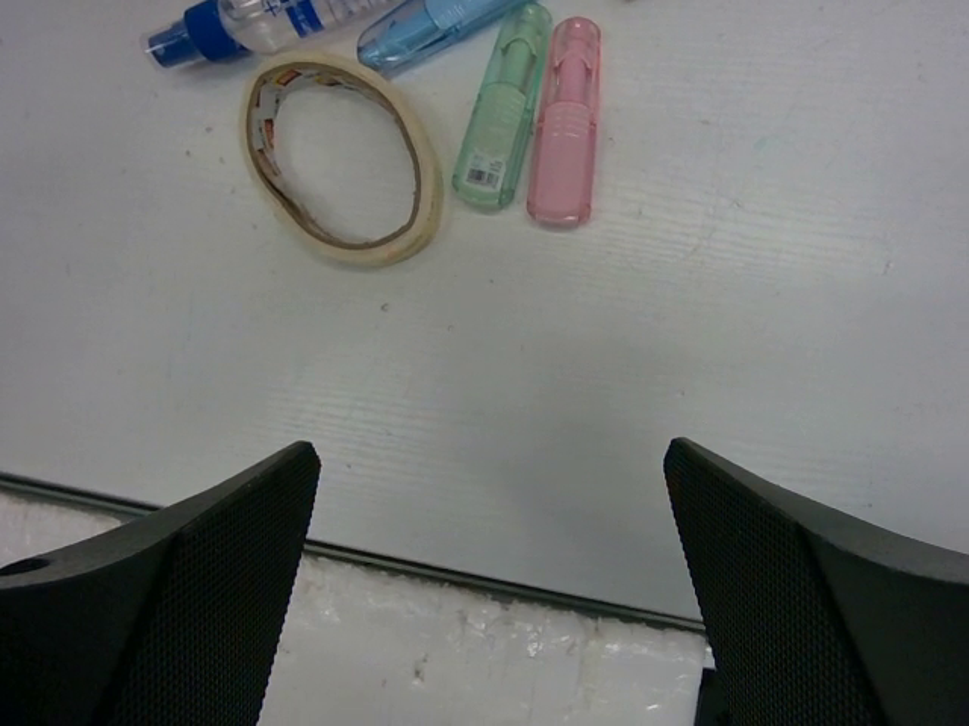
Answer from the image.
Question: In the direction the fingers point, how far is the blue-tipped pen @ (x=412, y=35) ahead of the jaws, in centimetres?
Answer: 19.1cm.

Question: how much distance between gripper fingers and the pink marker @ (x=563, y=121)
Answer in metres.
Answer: 0.156m.

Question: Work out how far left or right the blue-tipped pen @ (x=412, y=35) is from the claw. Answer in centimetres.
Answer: 3.5cm left.

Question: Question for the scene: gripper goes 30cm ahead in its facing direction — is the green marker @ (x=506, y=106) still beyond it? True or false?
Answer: False.

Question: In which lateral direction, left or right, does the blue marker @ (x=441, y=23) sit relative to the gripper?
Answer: Left.

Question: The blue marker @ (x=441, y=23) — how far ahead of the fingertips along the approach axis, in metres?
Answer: 0.193m.

